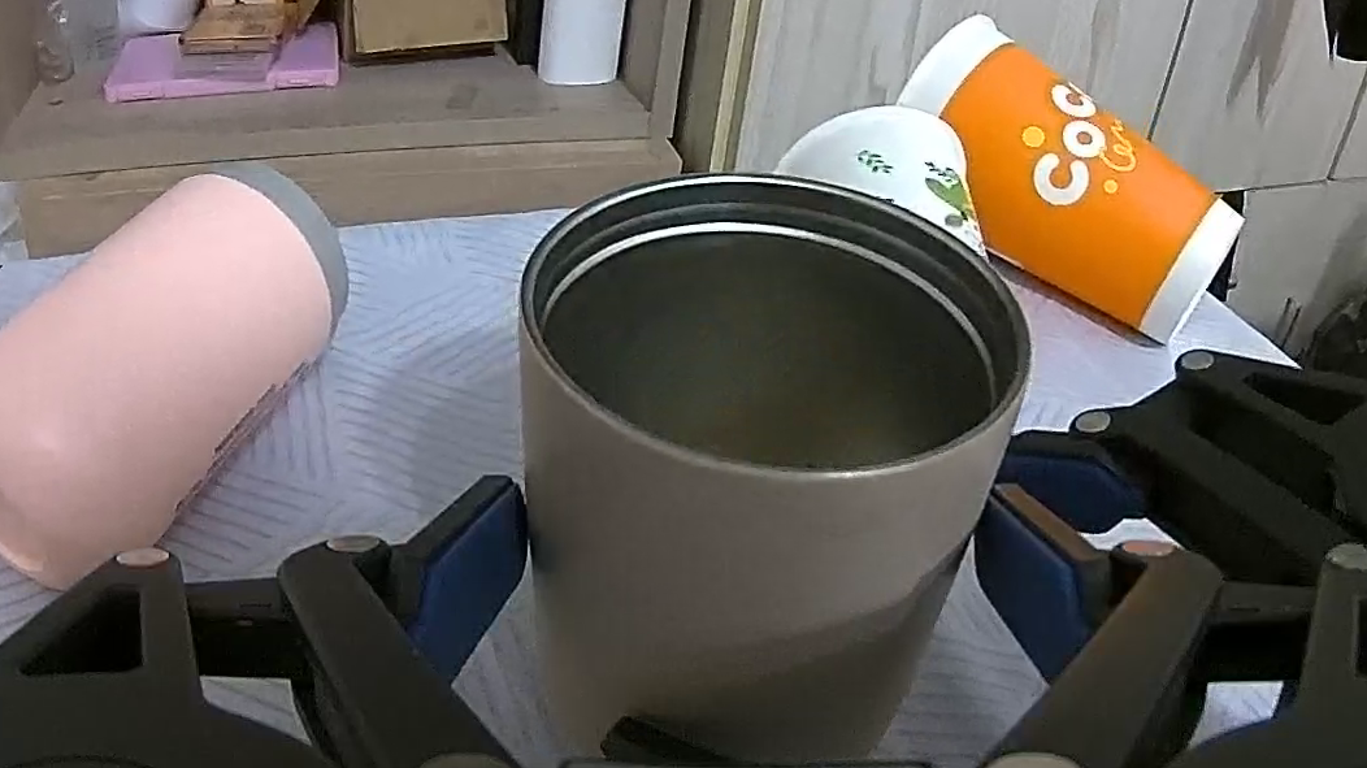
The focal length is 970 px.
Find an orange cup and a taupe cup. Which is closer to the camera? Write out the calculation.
Orange cup: pixel (1080, 199), depth ≈ 34.0 cm
Taupe cup: pixel (769, 381), depth ≈ 16.7 cm
Compare the depths: 16.7 < 34.0
Closer: taupe cup
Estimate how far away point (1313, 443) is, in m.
0.142
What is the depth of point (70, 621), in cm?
7.2
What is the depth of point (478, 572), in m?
0.118
